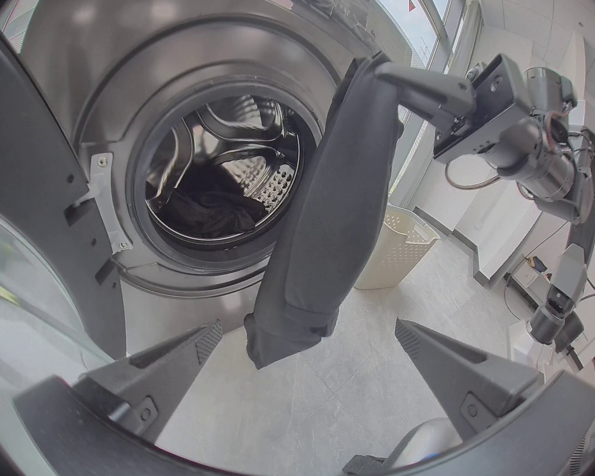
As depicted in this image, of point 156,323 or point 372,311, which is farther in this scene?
point 372,311

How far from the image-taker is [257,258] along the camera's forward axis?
0.385m

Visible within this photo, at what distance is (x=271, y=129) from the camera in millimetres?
520

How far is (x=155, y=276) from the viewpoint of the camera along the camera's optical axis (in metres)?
0.250

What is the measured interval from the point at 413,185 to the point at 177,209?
2.274m

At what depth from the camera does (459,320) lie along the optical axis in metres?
0.819

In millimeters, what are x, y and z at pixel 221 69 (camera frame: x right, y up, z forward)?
(-81, 176, 142)

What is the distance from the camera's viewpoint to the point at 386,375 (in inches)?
20.53

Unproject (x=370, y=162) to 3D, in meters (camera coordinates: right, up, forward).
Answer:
(0.047, 0.049, 0.109)

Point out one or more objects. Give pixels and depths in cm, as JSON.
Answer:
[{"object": "pale laundry basket", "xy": [398, 242], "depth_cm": 65.5}]

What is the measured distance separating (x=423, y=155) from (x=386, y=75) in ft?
7.254

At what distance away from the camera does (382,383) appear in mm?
499

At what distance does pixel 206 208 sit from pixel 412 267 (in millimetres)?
916

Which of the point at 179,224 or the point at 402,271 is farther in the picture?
the point at 402,271

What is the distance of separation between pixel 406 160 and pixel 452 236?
4.173 feet

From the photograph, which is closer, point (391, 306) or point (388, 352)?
point (388, 352)

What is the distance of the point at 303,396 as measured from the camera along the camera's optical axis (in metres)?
0.431

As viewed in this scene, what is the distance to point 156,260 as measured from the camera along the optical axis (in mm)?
236
